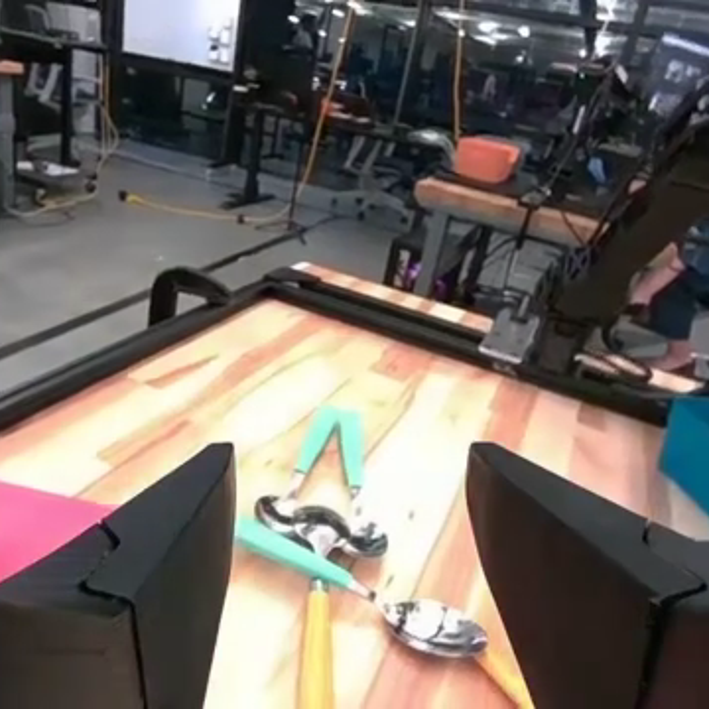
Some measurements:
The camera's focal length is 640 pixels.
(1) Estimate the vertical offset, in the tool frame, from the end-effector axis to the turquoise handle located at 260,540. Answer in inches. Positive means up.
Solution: -7.6
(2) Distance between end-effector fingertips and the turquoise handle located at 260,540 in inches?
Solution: 12.4
